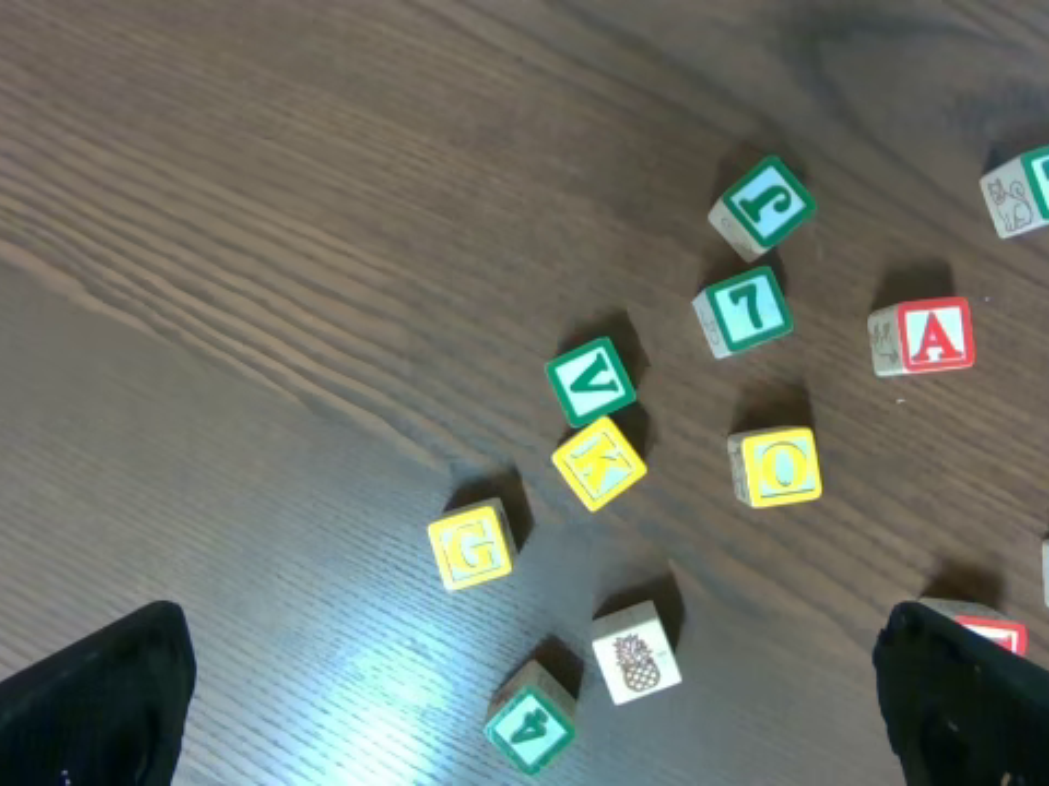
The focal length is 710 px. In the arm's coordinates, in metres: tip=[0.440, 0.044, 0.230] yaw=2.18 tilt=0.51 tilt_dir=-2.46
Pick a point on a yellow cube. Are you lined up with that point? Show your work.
Yellow cube: at (602, 468)
Spot straight below the gripper: (545, 492)
Gap right in the picture ≈ 0.025 m
Gap up in the picture ≈ 0.013 m
Picture right, in the arm's axes = (cos(yaw), sin(yaw)) = (cos(2.18), sin(2.18)) = (-0.572, 0.820)
Picture up, in the arm's axes = (-sin(yaw), cos(yaw)) = (-0.820, -0.572)
Move = gap right · picture right + gap up · picture up = 0.025 · (-0.572, 0.820) + 0.013 · (-0.820, -0.572) = (-0.025, 0.013) m
Target = tip + move = (0.440, 0.044) + (-0.025, 0.013) = (0.415, 0.057) m
Distance to move = √((-0.025)² + 0.013²) = 0.028 m
Lined up (within 0.02 m)? 0.028 ≥ 0.02, so no
